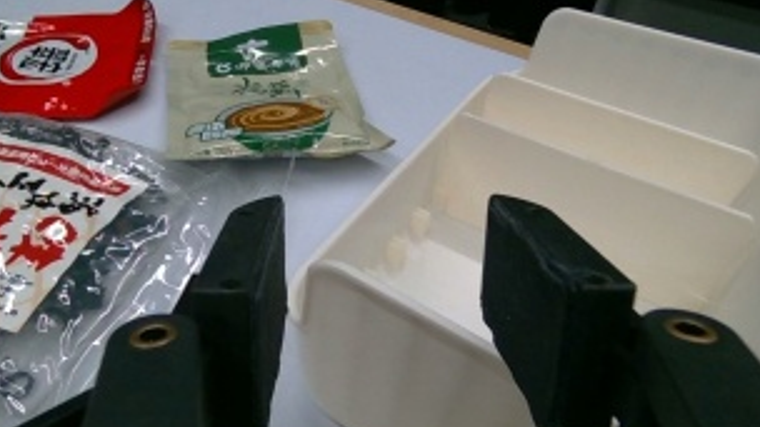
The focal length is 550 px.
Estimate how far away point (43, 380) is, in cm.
19.9
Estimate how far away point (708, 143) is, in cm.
24.8
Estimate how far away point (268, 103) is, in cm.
34.5
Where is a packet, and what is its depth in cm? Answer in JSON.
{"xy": [263, 101], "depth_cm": 34.8}
